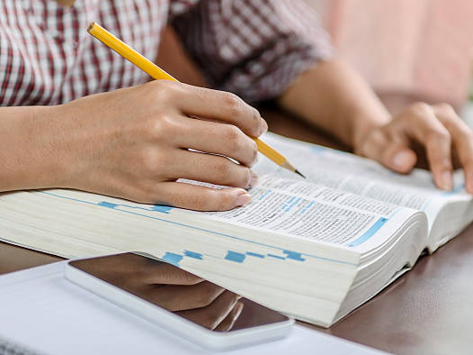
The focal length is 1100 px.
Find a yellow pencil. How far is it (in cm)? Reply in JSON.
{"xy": [164, 75], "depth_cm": 72.3}
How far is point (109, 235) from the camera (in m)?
0.666
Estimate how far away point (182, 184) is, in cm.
67.2
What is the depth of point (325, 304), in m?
0.625
